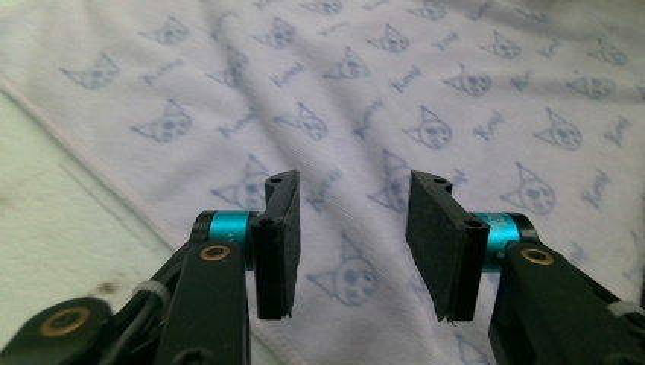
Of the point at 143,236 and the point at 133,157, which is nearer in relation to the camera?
the point at 143,236

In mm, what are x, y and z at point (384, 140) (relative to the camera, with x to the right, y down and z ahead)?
(34, -23, 183)

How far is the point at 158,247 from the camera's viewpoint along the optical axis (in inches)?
5.60

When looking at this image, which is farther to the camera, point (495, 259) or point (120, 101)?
point (120, 101)

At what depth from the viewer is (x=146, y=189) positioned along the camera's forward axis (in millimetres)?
157

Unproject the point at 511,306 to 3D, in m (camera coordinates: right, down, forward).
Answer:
(0.039, 0.025, 0.067)

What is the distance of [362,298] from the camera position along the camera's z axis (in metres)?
0.137

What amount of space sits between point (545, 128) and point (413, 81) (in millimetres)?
84

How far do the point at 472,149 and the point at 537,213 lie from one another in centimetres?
4.6

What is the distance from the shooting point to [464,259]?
0.238 feet

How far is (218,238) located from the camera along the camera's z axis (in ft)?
0.262

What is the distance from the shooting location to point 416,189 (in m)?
0.104

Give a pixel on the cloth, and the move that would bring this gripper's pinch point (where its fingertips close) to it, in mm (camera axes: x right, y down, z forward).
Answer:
[425, 92], offset (54, -64, 92)

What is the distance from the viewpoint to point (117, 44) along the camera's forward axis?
20.9cm

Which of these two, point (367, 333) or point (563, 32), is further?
point (563, 32)

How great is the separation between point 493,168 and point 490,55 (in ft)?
0.328

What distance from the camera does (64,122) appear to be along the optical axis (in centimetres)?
17.4

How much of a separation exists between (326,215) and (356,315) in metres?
0.046
